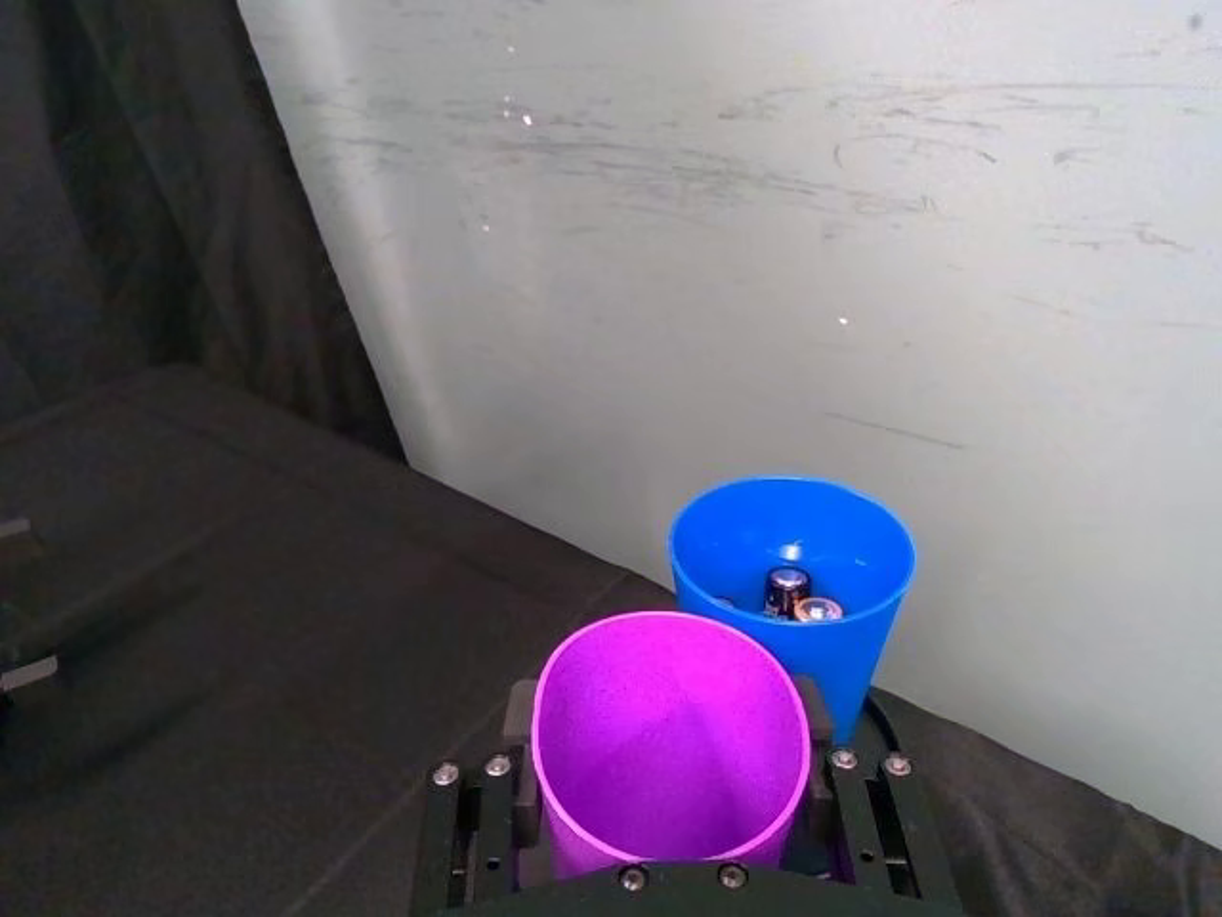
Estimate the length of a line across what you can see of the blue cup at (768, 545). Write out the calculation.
Physical span: about 6.5 cm
Edge pixels: (707, 493), (882, 643)
Apparent span = sqrt((882 - 707)^2 + (643 - 493)^2) = 230 px
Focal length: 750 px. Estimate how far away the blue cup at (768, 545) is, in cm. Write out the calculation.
Depth = focal length * physical span / apparent span = 750 * 6.5 / 230 = 21.2 cm
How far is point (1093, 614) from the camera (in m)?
0.60
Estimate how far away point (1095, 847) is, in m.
0.30
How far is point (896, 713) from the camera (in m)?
0.35
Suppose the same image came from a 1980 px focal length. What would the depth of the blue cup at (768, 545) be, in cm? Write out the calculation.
Depth = focal length * physical span / apparent span = 1980 * 6.5 / 230 = 56.0 cm
